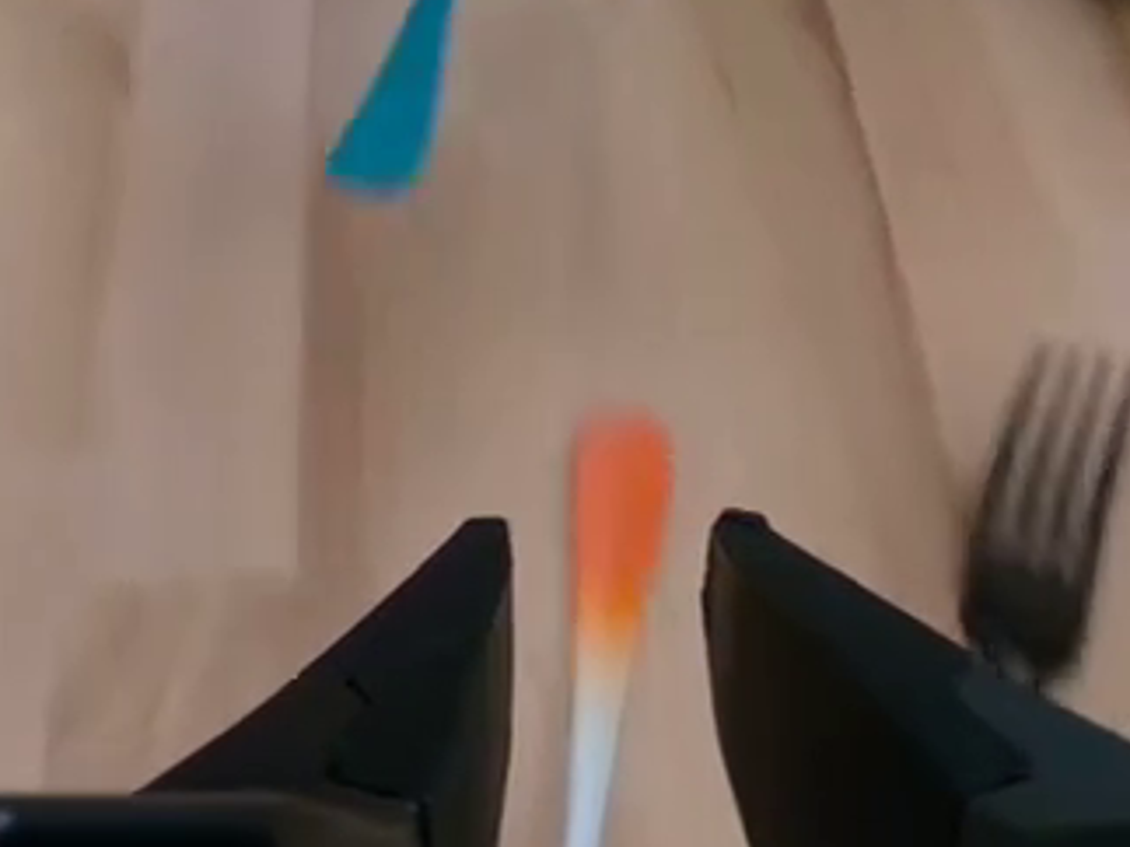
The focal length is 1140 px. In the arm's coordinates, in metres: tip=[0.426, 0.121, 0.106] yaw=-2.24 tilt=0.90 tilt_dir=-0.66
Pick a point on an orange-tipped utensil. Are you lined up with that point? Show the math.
Orange-tipped utensil: pixel (617, 512)
Spot straight below the gripper: (573, 786)
Gap right in the image ≈ 0.010 m
Gap up in the image ≈ 0.054 m
Image right, in the arm's axes = (cos(yaw), sin(yaw)) = (cos(-2.24), sin(-2.24)) = (-0.620, -0.784)
Image up, in the arm's axes = (-sin(yaw), cos(yaw)) = (0.784, -0.620)
Move = gap right * image right + gap up * image up = 0.010 * (-0.620, -0.784) + 0.054 * (0.784, -0.620) = (0.036, -0.041) m
New position = tip + move = (0.426, 0.121) + (0.036, -0.041) = (0.462, 0.080) m
Length of the move = sqrt(0.036^2 + (-0.041)^2) = 0.055 m
Lined up (within 0.02 m)? 0.055 >= 0.02, so no
